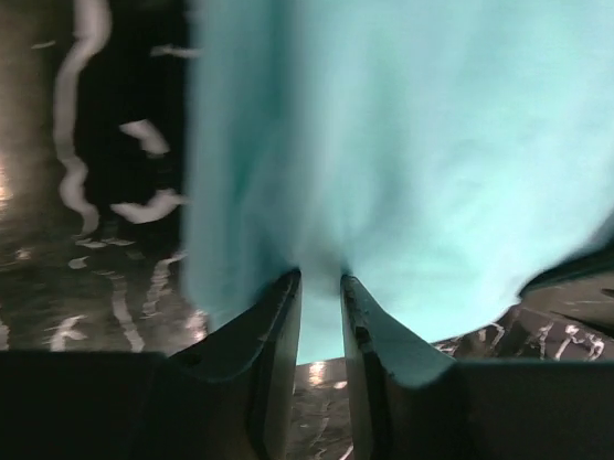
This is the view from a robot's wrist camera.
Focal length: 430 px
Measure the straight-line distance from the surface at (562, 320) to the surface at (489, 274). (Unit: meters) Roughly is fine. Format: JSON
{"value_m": 0.06}
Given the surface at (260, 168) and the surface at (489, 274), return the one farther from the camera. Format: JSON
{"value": "surface at (489, 274)"}
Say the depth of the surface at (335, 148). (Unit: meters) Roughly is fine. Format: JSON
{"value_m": 0.12}
